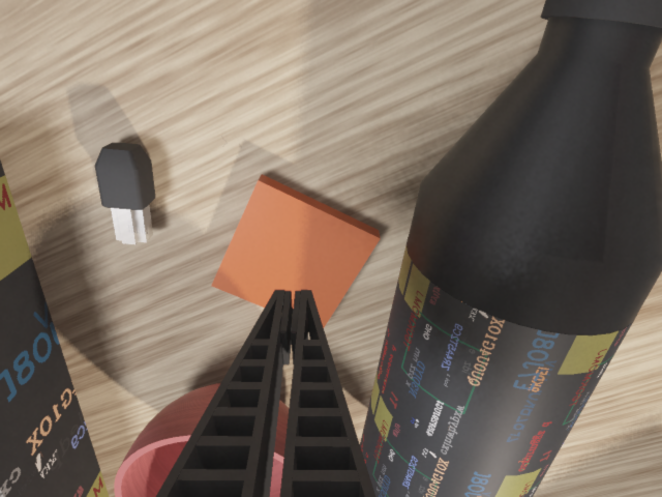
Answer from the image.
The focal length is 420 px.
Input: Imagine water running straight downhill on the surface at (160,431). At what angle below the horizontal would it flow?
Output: ~88°
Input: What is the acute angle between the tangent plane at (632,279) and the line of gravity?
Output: ~73°
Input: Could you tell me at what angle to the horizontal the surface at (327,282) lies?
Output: ~0°
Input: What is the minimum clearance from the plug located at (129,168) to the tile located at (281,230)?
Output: ~2.9 cm
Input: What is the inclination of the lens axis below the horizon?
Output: ~62°
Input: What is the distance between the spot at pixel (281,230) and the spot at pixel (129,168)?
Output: ~5.7 cm
